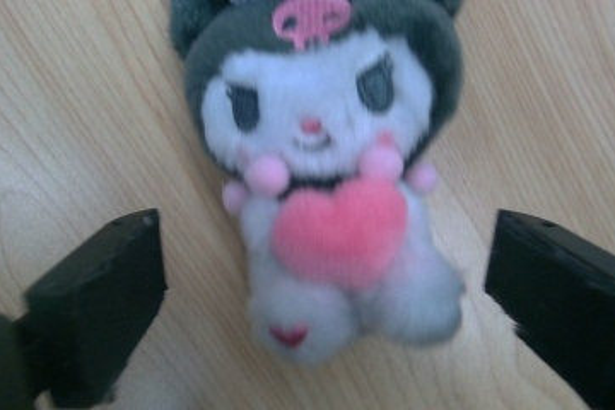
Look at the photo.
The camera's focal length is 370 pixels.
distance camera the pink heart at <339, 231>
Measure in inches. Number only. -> 3.1
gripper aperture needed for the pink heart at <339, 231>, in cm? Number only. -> 2.5
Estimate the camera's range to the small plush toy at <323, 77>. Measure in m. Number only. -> 0.089
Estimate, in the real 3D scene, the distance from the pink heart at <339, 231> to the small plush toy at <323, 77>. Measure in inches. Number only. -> 1.5
